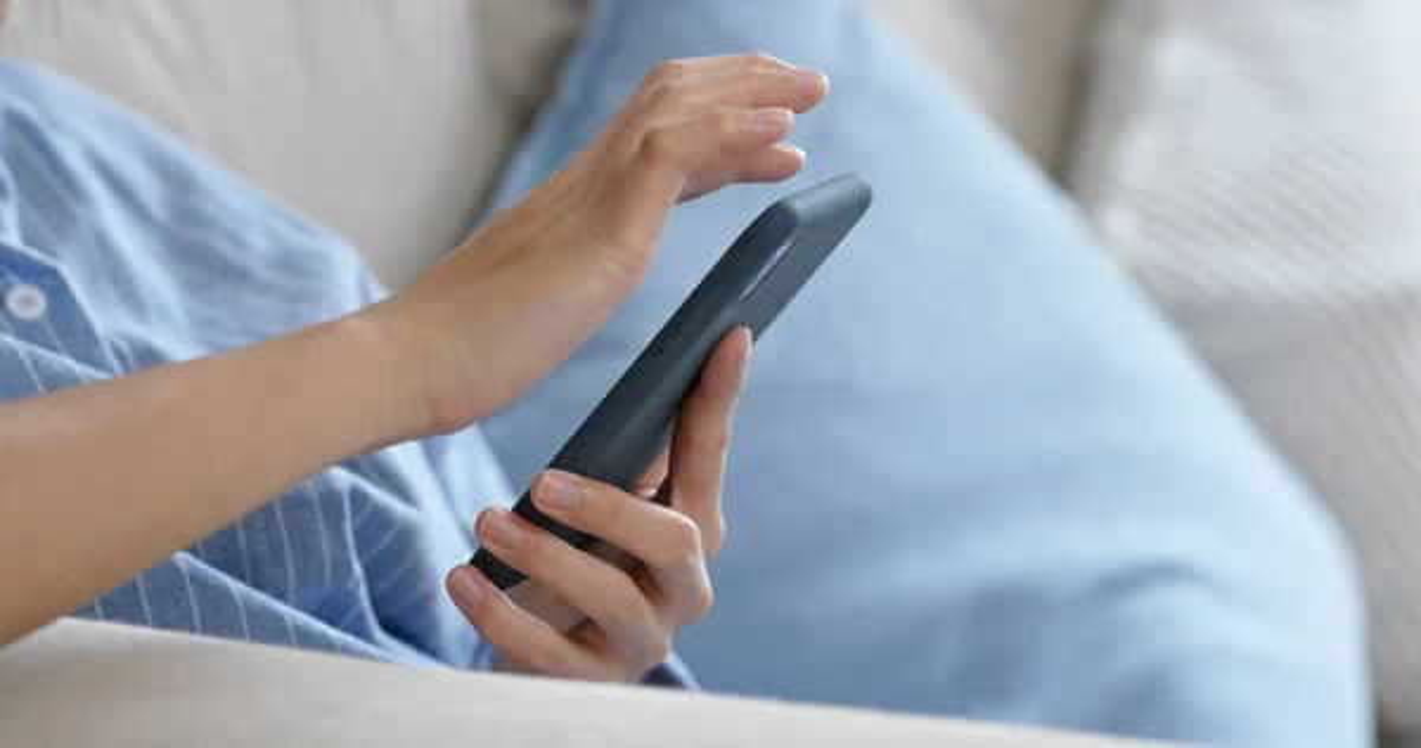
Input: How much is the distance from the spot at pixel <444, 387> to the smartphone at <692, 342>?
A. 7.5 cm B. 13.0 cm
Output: A. 7.5 cm
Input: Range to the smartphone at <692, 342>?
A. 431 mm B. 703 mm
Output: B. 703 mm
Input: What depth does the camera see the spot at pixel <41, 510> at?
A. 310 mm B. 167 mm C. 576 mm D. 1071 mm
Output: C. 576 mm
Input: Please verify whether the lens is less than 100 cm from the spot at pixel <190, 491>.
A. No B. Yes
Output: B. Yes
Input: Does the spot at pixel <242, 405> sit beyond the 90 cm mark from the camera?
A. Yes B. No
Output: B. No
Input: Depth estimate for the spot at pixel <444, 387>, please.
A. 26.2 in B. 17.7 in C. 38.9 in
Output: A. 26.2 in
